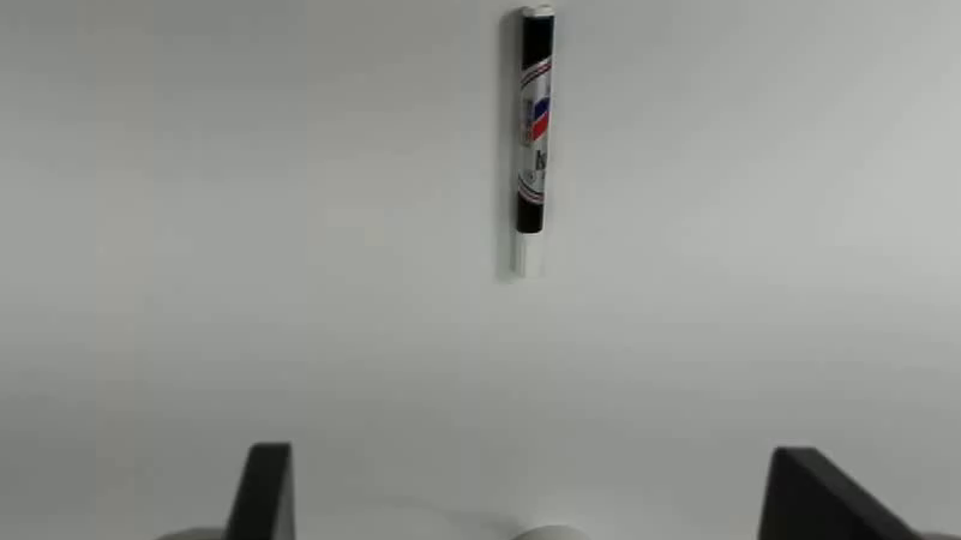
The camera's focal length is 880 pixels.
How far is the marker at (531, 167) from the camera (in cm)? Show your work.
Actual span ≈ 14.5 cm
Opposite edges: (527, 275), (538, 5)
Span in the image = √((538 - 527)² + (275 - 5)²) = 270 px
Distance = focal length × actual span / span in the image = 880 × 14.5 / 270 = 47.3 cm
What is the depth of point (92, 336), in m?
0.550
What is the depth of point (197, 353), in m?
0.555
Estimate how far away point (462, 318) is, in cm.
53.9
